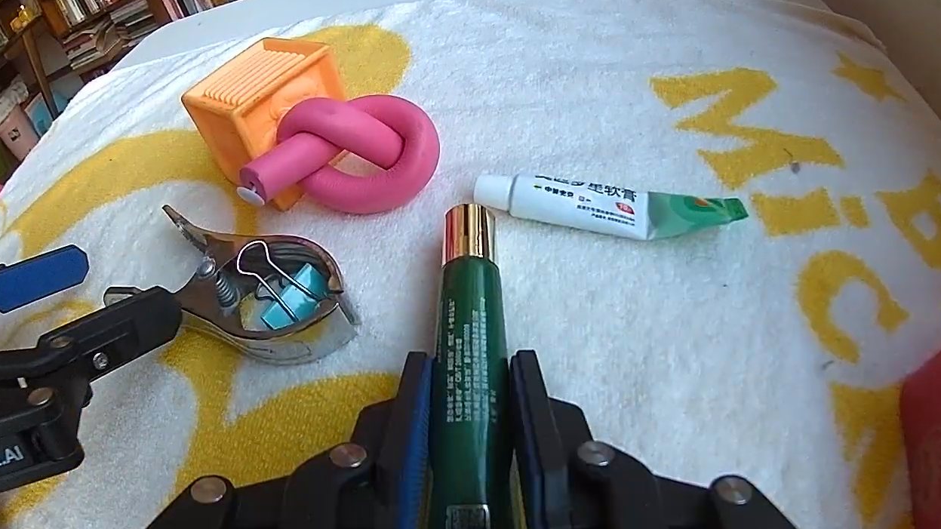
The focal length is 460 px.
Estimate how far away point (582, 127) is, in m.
0.19
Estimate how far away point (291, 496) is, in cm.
6.6
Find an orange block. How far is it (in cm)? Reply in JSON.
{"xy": [236, 109], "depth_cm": 15.0}
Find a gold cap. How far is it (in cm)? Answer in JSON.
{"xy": [467, 225], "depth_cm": 14.8}
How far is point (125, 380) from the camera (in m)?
0.14
